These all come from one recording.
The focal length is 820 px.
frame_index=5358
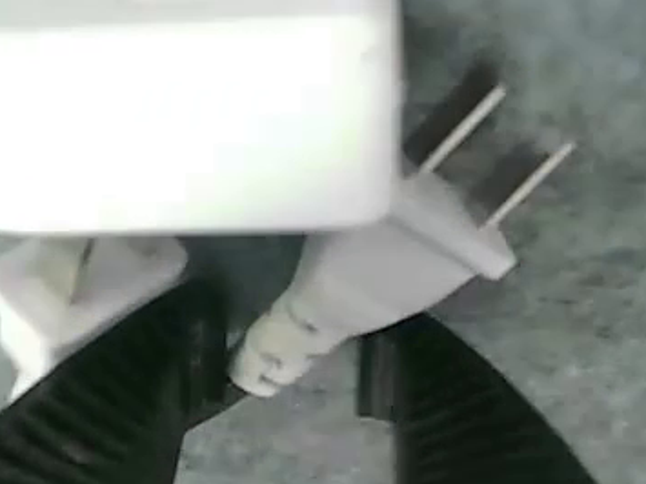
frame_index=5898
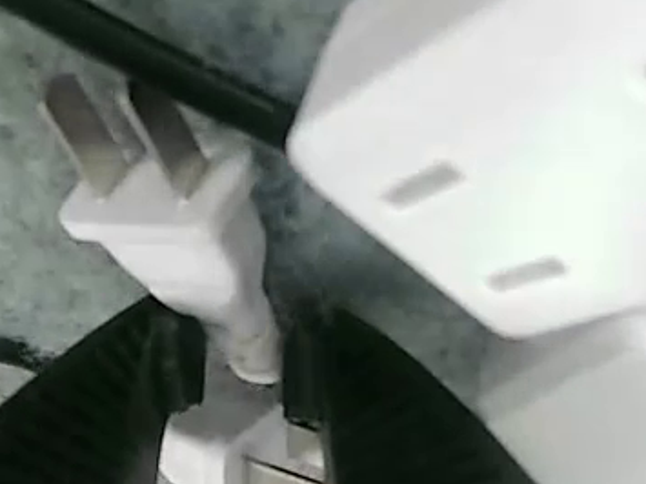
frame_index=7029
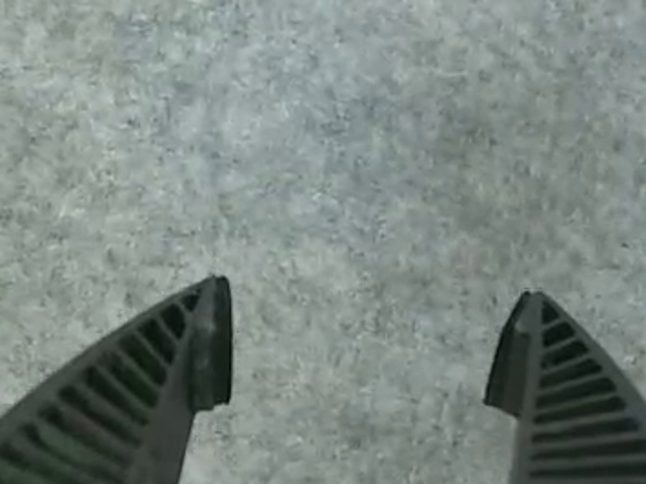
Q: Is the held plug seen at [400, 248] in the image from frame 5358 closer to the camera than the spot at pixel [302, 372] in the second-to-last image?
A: yes
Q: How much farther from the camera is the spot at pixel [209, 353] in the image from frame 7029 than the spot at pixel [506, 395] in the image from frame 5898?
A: 0.023 m
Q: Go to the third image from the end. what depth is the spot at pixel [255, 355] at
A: 0.112 m
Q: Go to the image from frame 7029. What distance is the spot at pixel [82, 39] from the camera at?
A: 0.229 m
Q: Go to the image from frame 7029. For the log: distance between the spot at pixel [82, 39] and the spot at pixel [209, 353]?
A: 0.142 m
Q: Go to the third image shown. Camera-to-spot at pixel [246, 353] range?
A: 0.237 m
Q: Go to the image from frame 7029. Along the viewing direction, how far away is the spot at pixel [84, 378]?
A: 0.104 m
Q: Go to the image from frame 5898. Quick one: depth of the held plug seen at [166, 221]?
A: 0.098 m
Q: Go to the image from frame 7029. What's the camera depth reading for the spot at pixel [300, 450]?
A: 0.240 m
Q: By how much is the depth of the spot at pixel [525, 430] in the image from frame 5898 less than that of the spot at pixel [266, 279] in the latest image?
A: 0.142 m
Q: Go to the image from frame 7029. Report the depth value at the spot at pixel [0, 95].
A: 0.225 m
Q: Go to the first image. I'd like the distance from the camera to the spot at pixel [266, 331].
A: 0.109 m
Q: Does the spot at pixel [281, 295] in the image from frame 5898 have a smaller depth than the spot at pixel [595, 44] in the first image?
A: no
